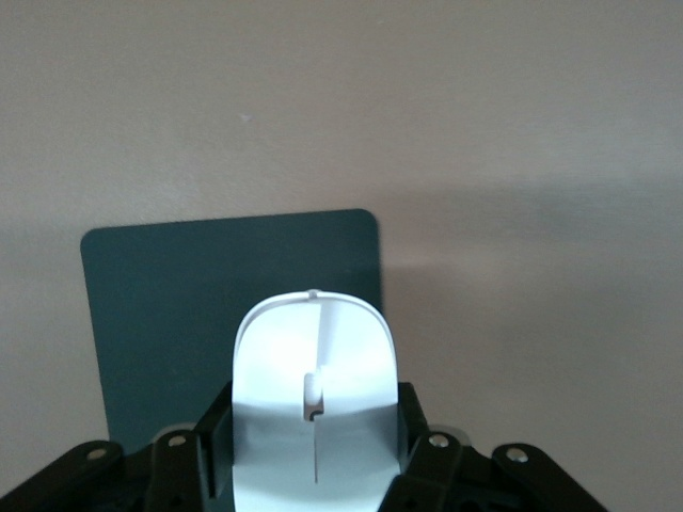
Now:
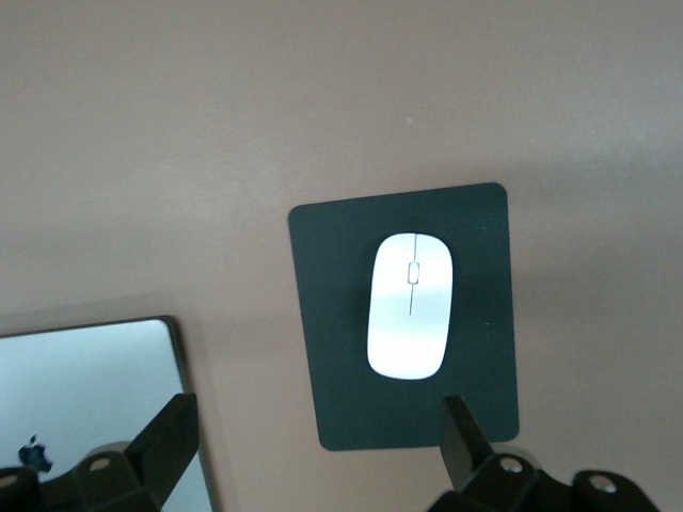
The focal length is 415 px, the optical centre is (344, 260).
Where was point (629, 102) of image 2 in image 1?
[537, 112]
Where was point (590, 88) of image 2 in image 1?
[488, 89]
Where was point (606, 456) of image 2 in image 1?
out of view
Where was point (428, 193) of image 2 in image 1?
[273, 219]
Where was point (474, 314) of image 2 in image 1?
hidden
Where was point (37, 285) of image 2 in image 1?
out of view
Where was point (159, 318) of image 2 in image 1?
out of view
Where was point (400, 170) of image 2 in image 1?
[236, 185]
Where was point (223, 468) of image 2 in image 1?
out of view
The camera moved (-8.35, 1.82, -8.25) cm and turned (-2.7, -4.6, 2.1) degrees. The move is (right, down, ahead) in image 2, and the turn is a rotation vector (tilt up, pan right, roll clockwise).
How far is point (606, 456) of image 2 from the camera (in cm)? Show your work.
Same point in image 1: out of view, so can't triangulate
Estimated depth ~ 33.2 cm
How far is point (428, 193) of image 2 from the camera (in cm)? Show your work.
Same point in image 1: (273, 219)
Lens distortion: small
With the camera's turn undone = (273, 219) rotated by (2.7, 4.6, -2.1) degrees = (305, 202)
Shift in x = 305 - 428 = -123 px
Pixels from centre = 305 - 344 = -39 px
Depth = (focal length * move right - pixels from centre * move ahead) / shift = (415 * (-8.35) - (-39) * (-8.25)) / (-123) = (-3465.25 - 321.75) / (-123) = -3787 / (-123) = 30.8 cm
